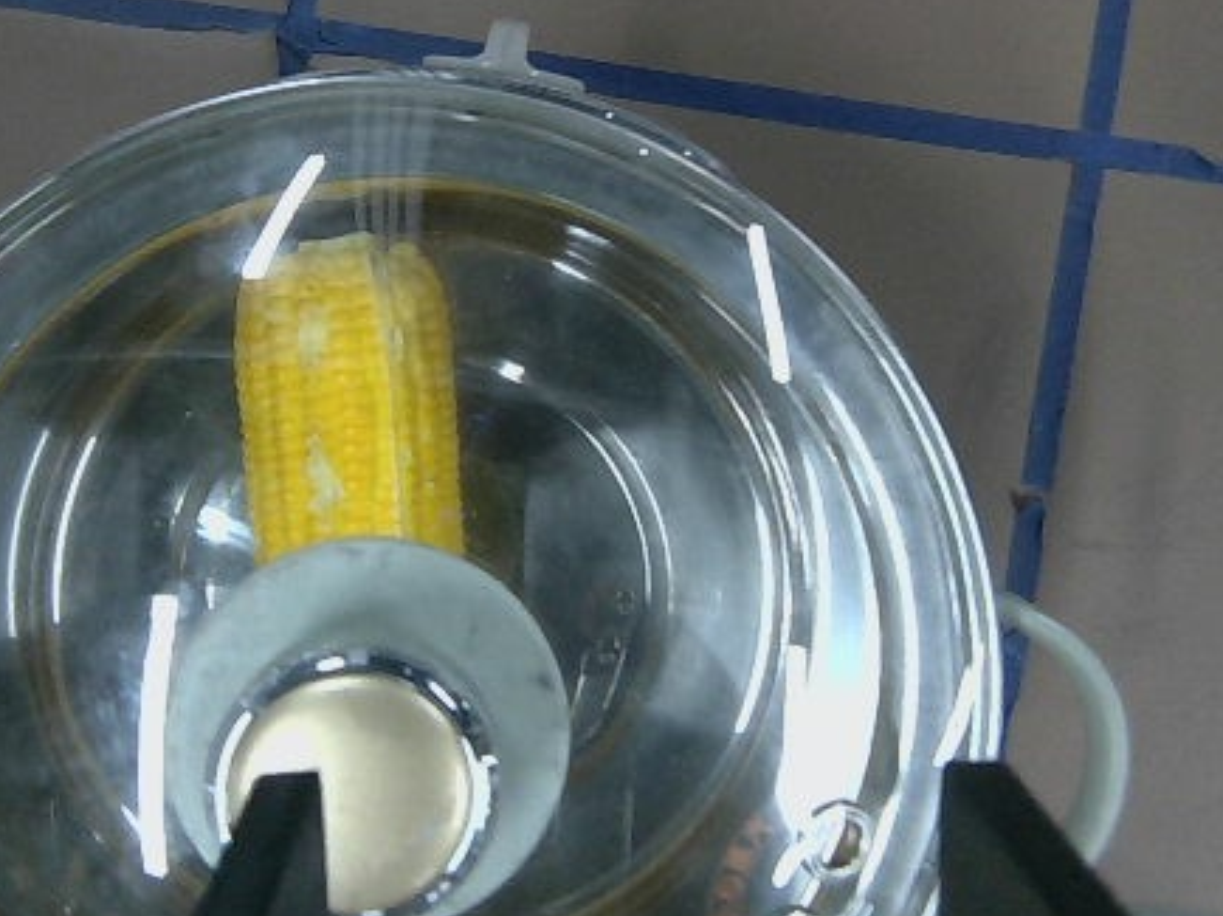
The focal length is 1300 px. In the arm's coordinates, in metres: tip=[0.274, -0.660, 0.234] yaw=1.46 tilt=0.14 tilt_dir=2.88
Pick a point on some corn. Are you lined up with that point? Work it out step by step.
Corn: pixel (348, 415)
Spot straight below the gripper: (565, 594)
Gap right in the image ≈ -0.050 m
Gap up in the image ≈ 0.050 m
Image right, in the arm's axes = (cos(yaw), sin(yaw)) = (cos(1.46), sin(1.46)) = (0.111, 0.994)
Image up, in the arm's axes = (-sin(yaw), cos(yaw)) = (-0.994, 0.111)
Move = gap right × image right + gap up × image up = -0.050 × (0.111, 0.994) + 0.050 × (-0.994, 0.111) = (-0.055, -0.044) m
Target = tip + move = (0.274, -0.660) + (-0.055, -0.044) = (0.219, -0.704) m
Distance to move = √((-0.055)² + (-0.044)²) = 0.070 m
Lined up (within 0.02 m)? 0.070 ≥ 0.02, so no
